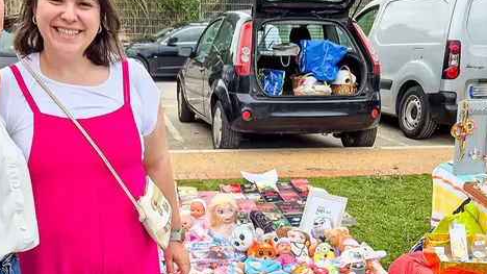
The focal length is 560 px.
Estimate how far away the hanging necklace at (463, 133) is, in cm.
367.6
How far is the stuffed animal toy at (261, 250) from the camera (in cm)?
367.4
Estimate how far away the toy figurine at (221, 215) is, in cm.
409.0
